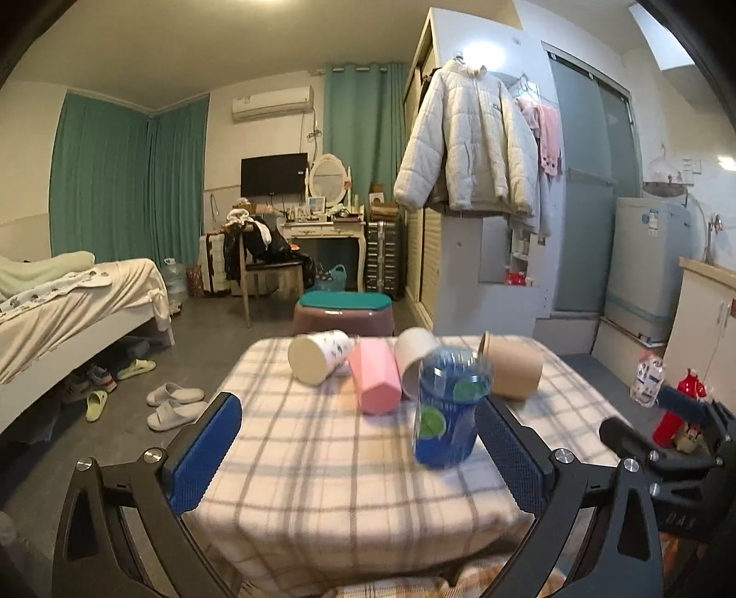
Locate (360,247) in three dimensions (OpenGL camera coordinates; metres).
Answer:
(0.028, 0.585, -2.414)

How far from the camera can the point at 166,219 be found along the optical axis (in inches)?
111.24

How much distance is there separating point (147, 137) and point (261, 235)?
281.7 cm

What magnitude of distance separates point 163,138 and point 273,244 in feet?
8.82

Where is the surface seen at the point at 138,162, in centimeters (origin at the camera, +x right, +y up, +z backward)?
(-274.8, 192.2, -235.8)

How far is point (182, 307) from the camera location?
237.4 cm

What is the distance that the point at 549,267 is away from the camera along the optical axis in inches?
51.54

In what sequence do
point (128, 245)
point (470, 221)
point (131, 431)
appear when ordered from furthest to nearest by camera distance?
point (128, 245)
point (470, 221)
point (131, 431)

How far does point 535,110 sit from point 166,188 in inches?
148.66

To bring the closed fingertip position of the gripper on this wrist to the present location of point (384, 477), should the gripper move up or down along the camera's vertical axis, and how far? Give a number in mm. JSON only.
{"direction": "down", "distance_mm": 121}

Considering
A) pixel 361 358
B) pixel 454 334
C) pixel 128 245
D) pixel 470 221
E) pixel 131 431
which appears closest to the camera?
pixel 361 358

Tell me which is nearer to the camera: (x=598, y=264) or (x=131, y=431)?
(x=131, y=431)

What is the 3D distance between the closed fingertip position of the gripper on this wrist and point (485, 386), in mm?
150

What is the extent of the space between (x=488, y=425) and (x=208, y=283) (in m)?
3.03

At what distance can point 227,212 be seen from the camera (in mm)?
2761

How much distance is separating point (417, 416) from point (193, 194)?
3520 mm

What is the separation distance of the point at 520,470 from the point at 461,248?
1336mm

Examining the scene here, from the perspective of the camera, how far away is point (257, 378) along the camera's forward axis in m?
0.41

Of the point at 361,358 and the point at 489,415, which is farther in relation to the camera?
the point at 361,358

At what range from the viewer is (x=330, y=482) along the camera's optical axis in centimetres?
23.4

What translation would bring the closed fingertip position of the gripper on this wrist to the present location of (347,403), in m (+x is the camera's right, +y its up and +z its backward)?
(-0.013, -0.080, -0.226)

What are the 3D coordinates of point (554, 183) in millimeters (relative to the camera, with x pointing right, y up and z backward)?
(1072, 718, -1142)

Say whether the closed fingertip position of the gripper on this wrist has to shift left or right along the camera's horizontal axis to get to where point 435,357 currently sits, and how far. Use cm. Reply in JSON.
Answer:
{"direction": "right", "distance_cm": 7.2}

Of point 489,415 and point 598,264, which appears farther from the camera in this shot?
point 598,264

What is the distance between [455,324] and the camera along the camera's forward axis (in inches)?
55.27

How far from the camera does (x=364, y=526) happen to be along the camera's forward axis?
7.37 inches

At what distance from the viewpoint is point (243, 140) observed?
2.49m
